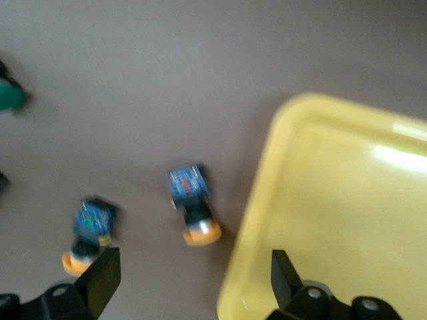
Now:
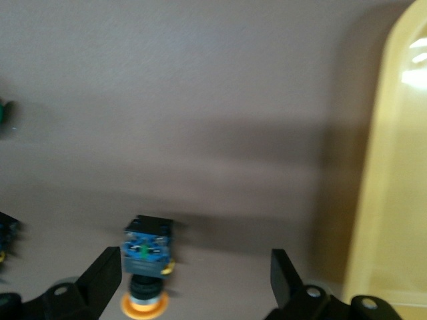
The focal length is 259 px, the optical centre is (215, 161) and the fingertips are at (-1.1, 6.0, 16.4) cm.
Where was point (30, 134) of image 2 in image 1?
[36, 118]
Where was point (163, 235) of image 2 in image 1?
[107, 212]
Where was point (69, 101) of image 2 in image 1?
[70, 101]
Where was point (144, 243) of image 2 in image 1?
[91, 214]
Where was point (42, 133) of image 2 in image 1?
[45, 119]
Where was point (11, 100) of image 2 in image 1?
[29, 90]
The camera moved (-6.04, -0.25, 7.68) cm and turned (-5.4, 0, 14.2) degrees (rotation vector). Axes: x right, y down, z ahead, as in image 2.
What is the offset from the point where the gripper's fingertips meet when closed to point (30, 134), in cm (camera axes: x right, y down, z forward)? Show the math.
Match in image 1: (36, 118)
Lens distortion: small
With the camera's turn undone = (36, 118) rotated by (5.4, 0, -14.2) degrees = (26, 139)
Parallax in y = 139 − 134 = 5 px, too small to triangulate
Depth by eye ≈ 20.9 cm
Right of the camera ≈ -15.1 cm
Down from the camera ≈ -2.2 cm
Offset = (right, down, depth) − fingertips = (-15.1, -2.2, 20.9) − (-1.1, 6.0, 16.4) = (-14.0, -8.2, 4.5) cm
Would closing now pinch that exact spot? no
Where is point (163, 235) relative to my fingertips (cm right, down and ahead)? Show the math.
Match in image 1: (107, 212)
Lens distortion: small
With the camera's turn undone = (107, 212) rotated by (5.4, 0, -14.2) degrees = (122, 212)
Parallax in x = 122 − 163 = -41 px
Pixels from centre = 122 − 215 = -93 px
Depth = (focal length × move right − pixels from centre × move ahead) / parallax = (259 × (-6.04) − (-93) × 7.68) / (-41) = (-1564.36 − (-714.24)) / (-41) = -850.12 / (-41) = 20.7 cm
Right of the camera = (x − centre x) × depth / focal length = (163 − 215) × 20.7 / 259 = -4.2 cm
Down from the camera = (y − centre y) × depth / focal length = (235 − 161) × 20.7 / 259 = 5.9 cm
Offset = (right, down, depth) − fingertips = (-4.2, 5.9, 20.7) − (-1.1, 6.0, 16.4) = (-3.1, -0.1, 4.3) cm
Would closing now pinch that exact spot? no
